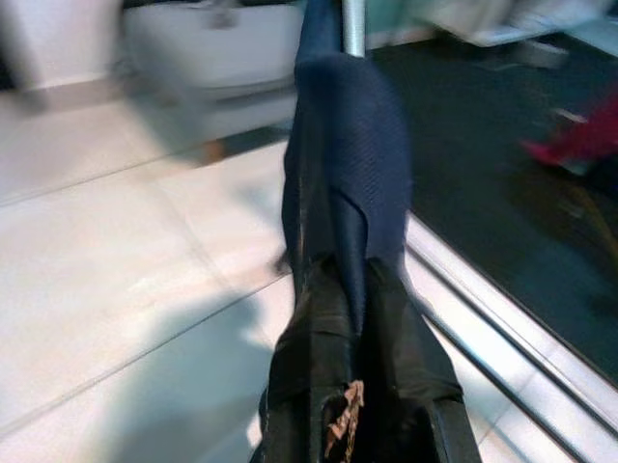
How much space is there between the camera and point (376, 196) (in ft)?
0.310

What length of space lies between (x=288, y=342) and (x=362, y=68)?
0.244 ft

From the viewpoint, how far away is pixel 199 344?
831mm

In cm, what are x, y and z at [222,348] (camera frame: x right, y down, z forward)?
(-18.2, 25.9, 83.6)

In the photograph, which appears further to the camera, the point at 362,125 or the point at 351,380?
the point at 362,125

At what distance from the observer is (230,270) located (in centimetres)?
95.7

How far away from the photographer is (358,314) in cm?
7.3

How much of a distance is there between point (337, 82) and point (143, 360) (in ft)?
2.732

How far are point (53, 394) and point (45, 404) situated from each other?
18 mm

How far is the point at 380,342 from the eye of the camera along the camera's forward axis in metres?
0.067

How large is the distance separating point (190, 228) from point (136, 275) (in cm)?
18.0

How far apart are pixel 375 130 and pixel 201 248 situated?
929 mm

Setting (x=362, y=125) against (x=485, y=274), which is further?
(x=485, y=274)

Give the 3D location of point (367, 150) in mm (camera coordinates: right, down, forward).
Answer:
(15, -19, 97)

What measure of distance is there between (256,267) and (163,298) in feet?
0.741

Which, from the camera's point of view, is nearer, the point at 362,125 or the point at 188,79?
the point at 362,125

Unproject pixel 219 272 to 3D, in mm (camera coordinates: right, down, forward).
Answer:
(-213, 109, 947)

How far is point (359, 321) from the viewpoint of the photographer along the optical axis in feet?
0.235

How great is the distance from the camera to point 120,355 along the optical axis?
0.795 m

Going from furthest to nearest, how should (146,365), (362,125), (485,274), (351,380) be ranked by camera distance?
1. (485,274)
2. (146,365)
3. (362,125)
4. (351,380)

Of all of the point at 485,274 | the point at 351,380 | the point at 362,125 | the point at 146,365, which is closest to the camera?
the point at 351,380

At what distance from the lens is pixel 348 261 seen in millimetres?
81

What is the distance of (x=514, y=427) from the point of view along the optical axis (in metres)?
0.830
